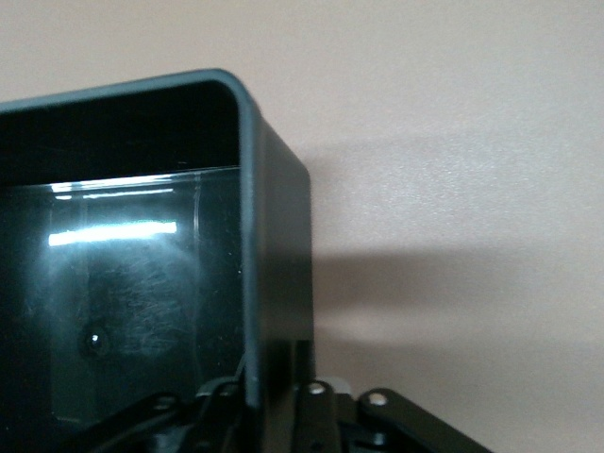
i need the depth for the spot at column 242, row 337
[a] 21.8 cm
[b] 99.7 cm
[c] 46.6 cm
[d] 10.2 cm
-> [a]
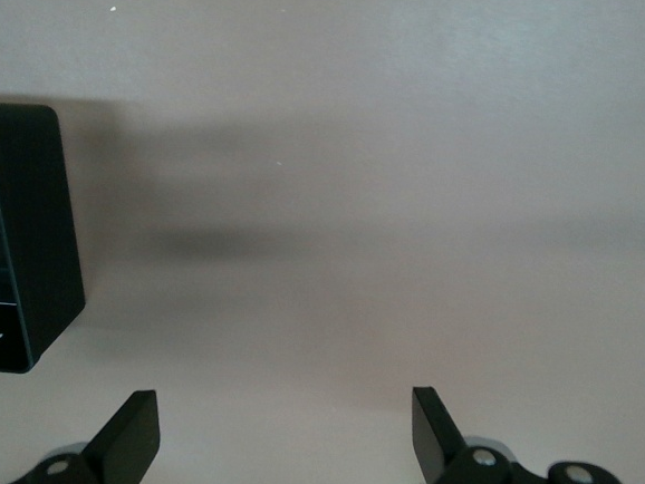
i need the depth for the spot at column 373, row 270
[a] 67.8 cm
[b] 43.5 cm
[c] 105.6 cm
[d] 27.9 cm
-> [b]
